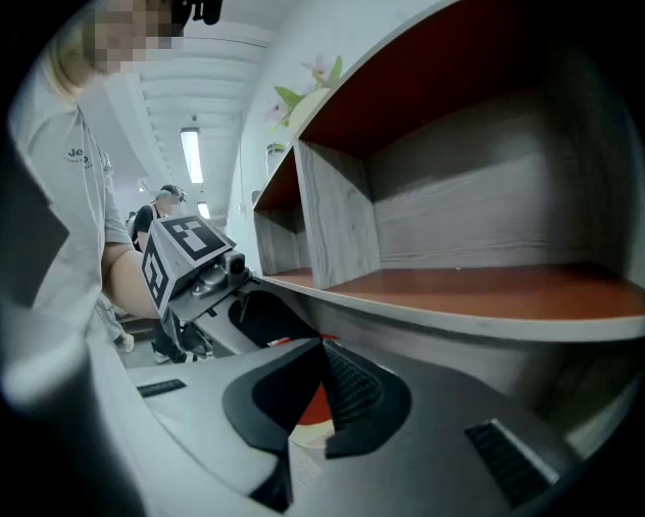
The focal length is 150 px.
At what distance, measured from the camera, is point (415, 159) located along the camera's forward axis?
0.177 meters

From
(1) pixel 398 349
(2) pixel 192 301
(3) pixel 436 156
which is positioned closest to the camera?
(2) pixel 192 301

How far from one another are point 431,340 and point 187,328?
307 millimetres

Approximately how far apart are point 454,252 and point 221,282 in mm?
268

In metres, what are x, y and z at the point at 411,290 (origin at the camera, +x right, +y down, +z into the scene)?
(0.081, 0.029, 0.127)

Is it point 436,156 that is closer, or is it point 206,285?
point 206,285

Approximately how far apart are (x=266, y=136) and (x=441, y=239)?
0.905 metres

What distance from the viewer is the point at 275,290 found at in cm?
18.3

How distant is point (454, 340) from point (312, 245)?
0.239m

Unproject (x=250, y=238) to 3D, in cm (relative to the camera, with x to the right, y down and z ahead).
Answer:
(-59.8, -16.5, 120.9)

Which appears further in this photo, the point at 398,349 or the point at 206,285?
the point at 398,349

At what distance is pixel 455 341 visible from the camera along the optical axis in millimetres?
161

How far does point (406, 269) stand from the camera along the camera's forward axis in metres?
0.213

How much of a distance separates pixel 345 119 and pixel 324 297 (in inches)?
8.58

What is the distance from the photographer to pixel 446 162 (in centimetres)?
14.5

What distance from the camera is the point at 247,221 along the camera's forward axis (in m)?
1.244

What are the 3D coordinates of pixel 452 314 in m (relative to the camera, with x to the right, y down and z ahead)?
(0.076, 0.033, 0.071)

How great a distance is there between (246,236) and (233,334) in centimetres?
141.0

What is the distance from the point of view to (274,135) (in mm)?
580

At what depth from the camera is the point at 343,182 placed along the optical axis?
21.4cm

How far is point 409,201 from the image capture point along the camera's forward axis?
0.199 m

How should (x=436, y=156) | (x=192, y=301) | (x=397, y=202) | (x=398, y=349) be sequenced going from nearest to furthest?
(x=192, y=301) → (x=436, y=156) → (x=397, y=202) → (x=398, y=349)
